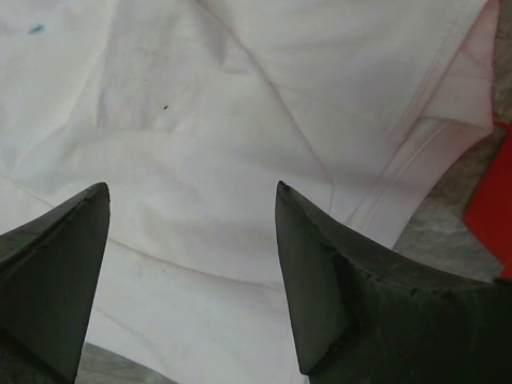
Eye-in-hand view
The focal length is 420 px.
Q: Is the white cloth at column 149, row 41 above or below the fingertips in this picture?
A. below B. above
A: B
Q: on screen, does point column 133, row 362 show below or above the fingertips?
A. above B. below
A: B
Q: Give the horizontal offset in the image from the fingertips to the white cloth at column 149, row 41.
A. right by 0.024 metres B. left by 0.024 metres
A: B
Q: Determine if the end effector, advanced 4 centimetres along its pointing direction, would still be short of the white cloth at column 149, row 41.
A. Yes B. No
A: A
